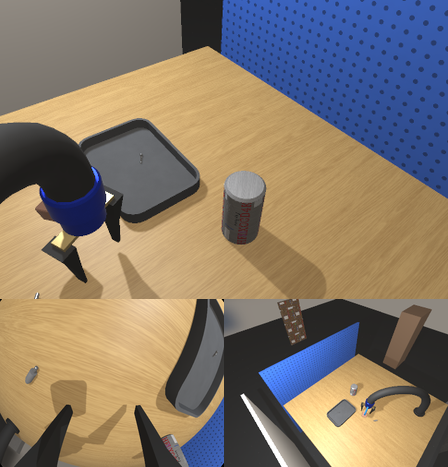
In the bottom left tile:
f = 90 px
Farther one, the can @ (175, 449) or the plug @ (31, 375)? the can
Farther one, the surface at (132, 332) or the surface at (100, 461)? the surface at (100, 461)
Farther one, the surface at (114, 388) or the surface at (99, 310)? the surface at (114, 388)
